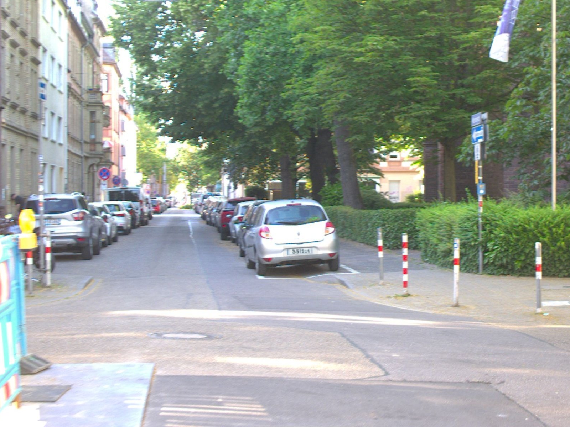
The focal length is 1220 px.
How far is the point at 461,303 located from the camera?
59.3ft

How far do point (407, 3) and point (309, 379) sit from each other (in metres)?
22.5

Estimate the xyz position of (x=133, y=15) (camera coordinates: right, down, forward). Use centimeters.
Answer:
(-763, -994, 6152)

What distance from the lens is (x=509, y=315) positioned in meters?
16.6

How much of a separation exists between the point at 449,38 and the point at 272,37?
719 cm

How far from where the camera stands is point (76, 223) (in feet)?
98.2

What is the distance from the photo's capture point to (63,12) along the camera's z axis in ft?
208

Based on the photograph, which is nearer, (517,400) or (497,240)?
(517,400)

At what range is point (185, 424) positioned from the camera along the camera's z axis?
7.82 m

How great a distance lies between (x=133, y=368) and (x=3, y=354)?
256 cm

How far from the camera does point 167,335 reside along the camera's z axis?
12.6 m

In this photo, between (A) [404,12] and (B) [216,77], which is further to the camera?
(B) [216,77]

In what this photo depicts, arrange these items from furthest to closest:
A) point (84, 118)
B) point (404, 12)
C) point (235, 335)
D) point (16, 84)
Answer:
point (84, 118)
point (16, 84)
point (404, 12)
point (235, 335)

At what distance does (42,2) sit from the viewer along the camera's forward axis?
53.7m

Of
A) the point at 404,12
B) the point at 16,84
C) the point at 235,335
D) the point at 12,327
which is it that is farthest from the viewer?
the point at 16,84

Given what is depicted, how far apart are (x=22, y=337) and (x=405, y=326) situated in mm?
7151

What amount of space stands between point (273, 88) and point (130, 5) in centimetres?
2697

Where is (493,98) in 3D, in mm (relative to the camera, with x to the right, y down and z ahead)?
(5892, -3254, 34440)

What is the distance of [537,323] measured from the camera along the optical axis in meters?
15.6

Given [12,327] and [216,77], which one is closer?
[12,327]

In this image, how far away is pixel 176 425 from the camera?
25.6ft

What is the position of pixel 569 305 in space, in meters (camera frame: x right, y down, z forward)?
(4.08, 1.32, 17.50)

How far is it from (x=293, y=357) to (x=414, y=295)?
828cm
